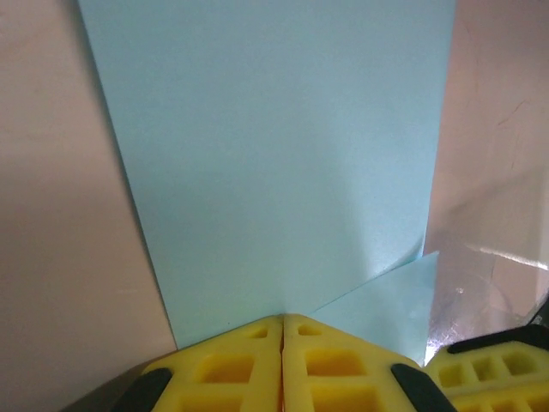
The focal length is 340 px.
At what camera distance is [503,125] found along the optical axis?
16.6 cm

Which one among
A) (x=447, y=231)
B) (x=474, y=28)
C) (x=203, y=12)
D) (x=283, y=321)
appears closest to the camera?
(x=203, y=12)

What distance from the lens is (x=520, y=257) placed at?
0.264 m

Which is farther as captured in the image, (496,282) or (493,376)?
(496,282)

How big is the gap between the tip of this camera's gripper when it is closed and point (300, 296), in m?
0.011

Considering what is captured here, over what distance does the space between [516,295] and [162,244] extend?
0.333 m

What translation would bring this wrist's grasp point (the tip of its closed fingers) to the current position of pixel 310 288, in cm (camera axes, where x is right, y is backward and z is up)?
(0.9, -0.4, 1.1)

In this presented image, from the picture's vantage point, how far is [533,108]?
0.623 ft

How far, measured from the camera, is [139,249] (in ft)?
0.202

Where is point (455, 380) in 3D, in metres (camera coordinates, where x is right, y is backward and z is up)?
(0.072, -0.134, -0.070)

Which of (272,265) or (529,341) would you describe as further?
(529,341)

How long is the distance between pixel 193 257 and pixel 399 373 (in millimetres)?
45

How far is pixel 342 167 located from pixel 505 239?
0.624ft

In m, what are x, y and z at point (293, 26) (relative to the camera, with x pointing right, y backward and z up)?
(0.004, -0.071, 0.038)

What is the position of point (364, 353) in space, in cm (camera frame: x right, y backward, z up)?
(1.8, -6.9, -3.0)

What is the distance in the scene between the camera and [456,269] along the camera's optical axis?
17.4 centimetres

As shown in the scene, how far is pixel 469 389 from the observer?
0.122 m

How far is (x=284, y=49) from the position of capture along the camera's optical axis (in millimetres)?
71

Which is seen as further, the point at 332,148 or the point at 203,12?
the point at 332,148

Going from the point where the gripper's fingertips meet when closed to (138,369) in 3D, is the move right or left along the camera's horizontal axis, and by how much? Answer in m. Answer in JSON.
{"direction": "left", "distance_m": 0.029}

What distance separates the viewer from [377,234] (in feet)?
0.373

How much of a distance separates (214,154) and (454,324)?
0.192 meters

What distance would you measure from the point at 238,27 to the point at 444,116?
0.093 meters

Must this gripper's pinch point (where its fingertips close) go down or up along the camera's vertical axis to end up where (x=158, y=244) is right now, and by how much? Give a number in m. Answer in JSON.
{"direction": "up", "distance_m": 0.028}

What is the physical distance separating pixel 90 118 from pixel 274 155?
0.124 ft

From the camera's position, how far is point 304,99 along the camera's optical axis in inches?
3.07

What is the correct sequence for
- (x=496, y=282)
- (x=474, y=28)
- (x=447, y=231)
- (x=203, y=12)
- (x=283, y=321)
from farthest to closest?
(x=496, y=282) > (x=447, y=231) > (x=474, y=28) > (x=283, y=321) > (x=203, y=12)
